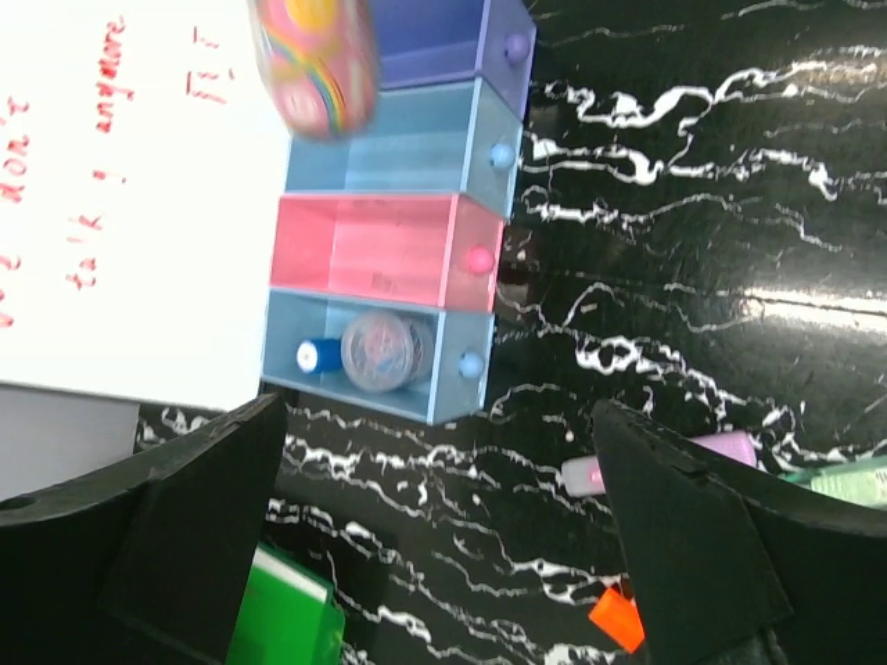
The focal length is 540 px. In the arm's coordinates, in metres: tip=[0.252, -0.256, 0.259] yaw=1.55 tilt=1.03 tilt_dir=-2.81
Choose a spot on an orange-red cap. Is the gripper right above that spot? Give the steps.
Orange-red cap: at (614, 615)
Where the gripper would land: (624, 392)
Error right in the image ≈ -0.004 m
Error up in the image ≈ -0.144 m
Image right, in the arm's axes = (cos(yaw), sin(yaw)) = (cos(1.55), sin(1.55)) = (0.021, 1.000)
Image up, in the arm's axes = (-sin(yaw), cos(yaw)) = (-1.000, 0.021)
Move = error right × image right + error up × image up = -0.004 × (0.021, 1.000) + (-0.144) × (-1.000, 0.021) = (0.144, -0.007) m
Goal = tip + move = (0.252, -0.256) + (0.144, -0.007) = (0.396, -0.263) m
Length of the move = √(0.144² + (-0.007)²) = 0.144 m
Lined up (within 0.02 m)? 0.144 ≥ 0.02, so no
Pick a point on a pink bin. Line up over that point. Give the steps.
Pink bin: at (423, 250)
Where the gripper would land: (624, 392)
Error right in the image ≈ -0.156 m
Error up in the image ≈ 0.112 m
Image right, in the arm's axes = (cos(yaw), sin(yaw)) = (cos(1.55), sin(1.55)) = (0.021, 1.000)
Image up, in the arm's axes = (-sin(yaw), cos(yaw)) = (-1.000, 0.021)
Move = error right × image right + error up × image up = -0.156 × (0.021, 1.000) + 0.112 × (-1.000, 0.021) = (-0.115, -0.154) m
Goal = tip + move = (0.252, -0.256) + (-0.115, -0.154) = (0.137, -0.410) m
Length of the move = √((-0.115)² + (-0.154)²) = 0.192 m
Already lined up (within 0.02 m)? 0.192 ≥ 0.02, so no
